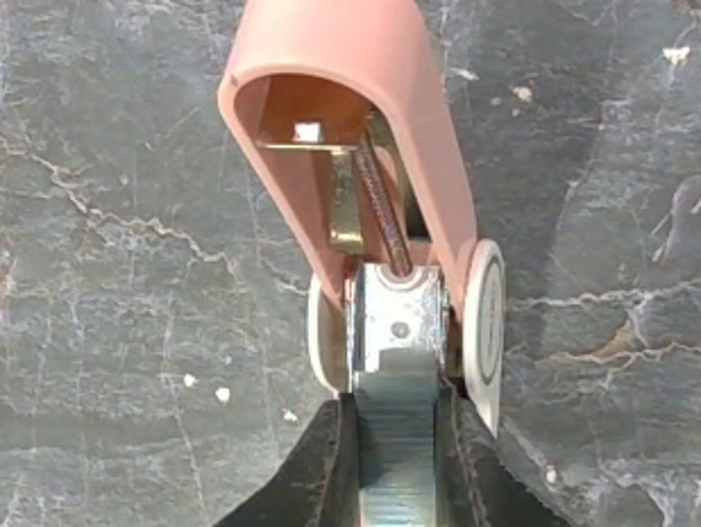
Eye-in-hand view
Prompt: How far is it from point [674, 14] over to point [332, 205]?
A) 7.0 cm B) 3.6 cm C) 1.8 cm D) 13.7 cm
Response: A) 7.0 cm

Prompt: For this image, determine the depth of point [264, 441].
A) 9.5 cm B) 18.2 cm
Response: B) 18.2 cm

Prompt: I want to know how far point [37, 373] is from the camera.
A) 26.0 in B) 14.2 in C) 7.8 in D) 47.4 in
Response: C) 7.8 in

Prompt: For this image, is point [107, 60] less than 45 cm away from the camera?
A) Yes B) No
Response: A) Yes

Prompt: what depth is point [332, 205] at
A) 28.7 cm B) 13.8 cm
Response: B) 13.8 cm

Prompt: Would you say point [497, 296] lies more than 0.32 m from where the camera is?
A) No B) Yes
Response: A) No

